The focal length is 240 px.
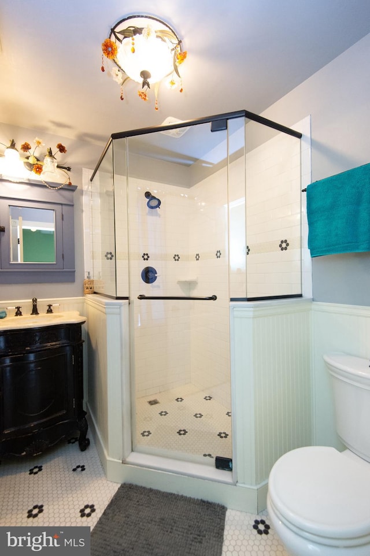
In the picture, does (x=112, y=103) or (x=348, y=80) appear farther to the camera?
(x=112, y=103)

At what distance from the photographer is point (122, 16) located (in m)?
1.11

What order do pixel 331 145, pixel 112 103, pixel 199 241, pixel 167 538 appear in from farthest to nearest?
1. pixel 199 241
2. pixel 112 103
3. pixel 331 145
4. pixel 167 538

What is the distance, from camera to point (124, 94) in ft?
5.12

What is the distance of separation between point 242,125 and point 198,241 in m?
1.06

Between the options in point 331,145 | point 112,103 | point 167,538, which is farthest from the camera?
point 112,103

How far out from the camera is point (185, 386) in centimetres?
229

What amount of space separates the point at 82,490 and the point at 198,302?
58.4 inches

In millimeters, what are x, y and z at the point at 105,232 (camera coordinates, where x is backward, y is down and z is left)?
(-1871, -359, 621)

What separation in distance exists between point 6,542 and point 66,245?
1764 millimetres

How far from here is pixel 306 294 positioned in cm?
152

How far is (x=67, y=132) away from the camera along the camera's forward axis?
6.48 feet

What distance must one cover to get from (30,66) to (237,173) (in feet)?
4.39

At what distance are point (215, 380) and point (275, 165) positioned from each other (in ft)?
5.70

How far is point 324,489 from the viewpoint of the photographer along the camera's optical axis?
2.70ft

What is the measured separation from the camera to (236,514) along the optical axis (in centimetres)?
123

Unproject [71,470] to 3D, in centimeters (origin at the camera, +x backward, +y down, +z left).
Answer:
(-154, 124, 73)

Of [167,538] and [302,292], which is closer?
[167,538]

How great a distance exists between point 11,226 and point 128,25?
1504 mm

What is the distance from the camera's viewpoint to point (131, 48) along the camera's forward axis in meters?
1.13

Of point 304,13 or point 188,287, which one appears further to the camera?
point 188,287

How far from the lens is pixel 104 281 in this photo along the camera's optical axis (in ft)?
6.03

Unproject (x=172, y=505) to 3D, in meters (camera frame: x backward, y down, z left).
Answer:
(-1.28, 1.21, 0.07)
